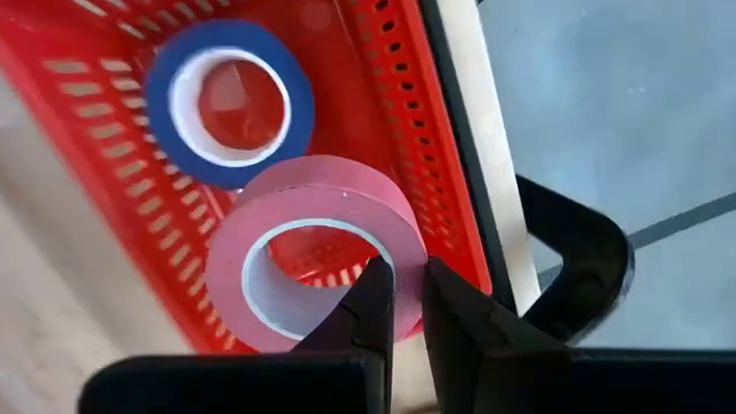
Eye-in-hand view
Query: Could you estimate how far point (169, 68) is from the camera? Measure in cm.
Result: Approximately 13.6 cm.
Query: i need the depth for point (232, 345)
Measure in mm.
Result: Around 143 mm.
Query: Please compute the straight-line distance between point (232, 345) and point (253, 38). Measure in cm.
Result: About 11.6 cm, straight-line.
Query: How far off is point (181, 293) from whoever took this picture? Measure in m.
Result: It's about 0.130 m away.
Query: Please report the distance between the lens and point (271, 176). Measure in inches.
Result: About 3.7 in.
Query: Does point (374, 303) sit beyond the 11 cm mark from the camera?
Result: No.
